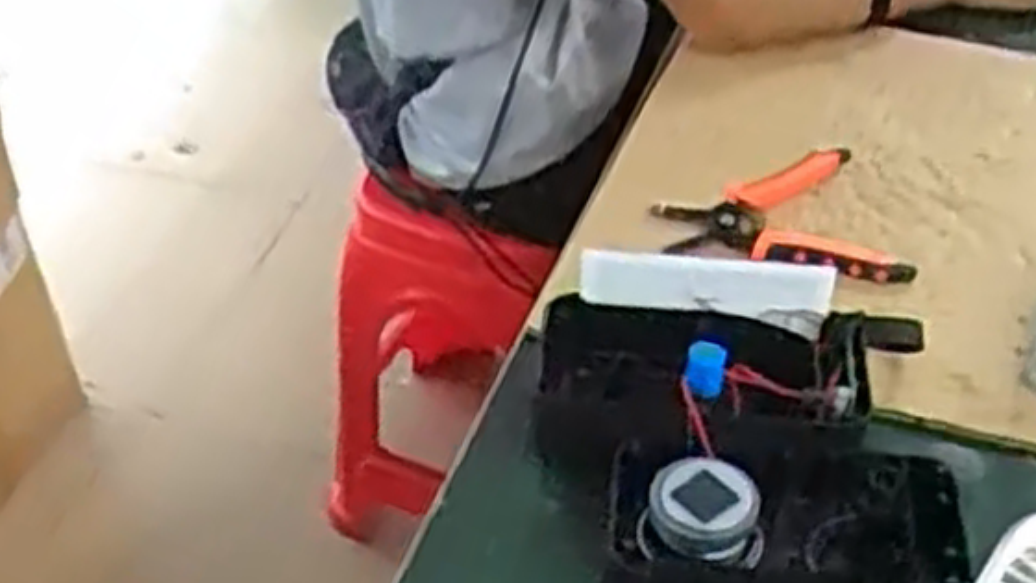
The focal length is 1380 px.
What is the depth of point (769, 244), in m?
0.88
